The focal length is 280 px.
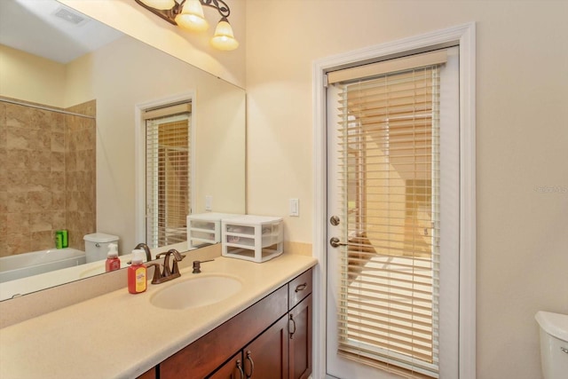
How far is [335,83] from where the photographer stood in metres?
1.77

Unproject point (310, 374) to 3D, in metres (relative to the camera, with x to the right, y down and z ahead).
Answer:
(0.16, 1.15, 1.73)

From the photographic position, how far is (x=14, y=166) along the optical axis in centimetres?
99

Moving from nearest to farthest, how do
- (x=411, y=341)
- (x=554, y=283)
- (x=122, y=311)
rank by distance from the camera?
(x=122, y=311), (x=554, y=283), (x=411, y=341)

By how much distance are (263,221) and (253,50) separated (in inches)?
48.9

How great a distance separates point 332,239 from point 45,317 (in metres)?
1.42

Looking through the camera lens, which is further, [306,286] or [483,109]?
[306,286]

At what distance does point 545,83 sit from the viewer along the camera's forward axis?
4.07ft

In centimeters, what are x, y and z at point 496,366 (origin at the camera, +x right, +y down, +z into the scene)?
(102, 85, 134)

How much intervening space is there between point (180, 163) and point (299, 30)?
1157 mm

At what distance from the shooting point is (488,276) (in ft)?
4.43

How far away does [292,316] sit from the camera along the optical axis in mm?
1497

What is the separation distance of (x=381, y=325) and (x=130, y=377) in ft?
4.51

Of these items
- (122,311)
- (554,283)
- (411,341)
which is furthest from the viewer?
(411,341)

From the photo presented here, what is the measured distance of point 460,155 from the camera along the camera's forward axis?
4.70 ft

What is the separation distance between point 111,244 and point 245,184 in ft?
3.15

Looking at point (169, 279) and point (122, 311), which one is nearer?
point (122, 311)

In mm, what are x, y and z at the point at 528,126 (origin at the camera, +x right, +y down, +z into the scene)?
(1114, -287, 1269)

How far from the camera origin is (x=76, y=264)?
1144 millimetres

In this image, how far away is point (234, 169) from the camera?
1.98m

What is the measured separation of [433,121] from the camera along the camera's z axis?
1.50m

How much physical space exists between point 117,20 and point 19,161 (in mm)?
732
